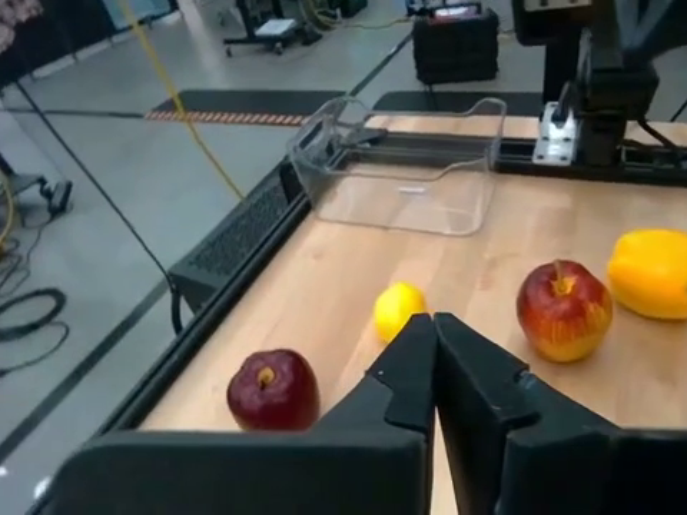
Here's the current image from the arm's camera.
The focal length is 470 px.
### Which way should I push the apple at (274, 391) to get it closer to the lemon: right or left, from the camera's view?
A. left
B. right
B

### If x runs from the photo's left edge rightward, is the apple's x minus the lemon's x positive?
A. yes
B. no
B

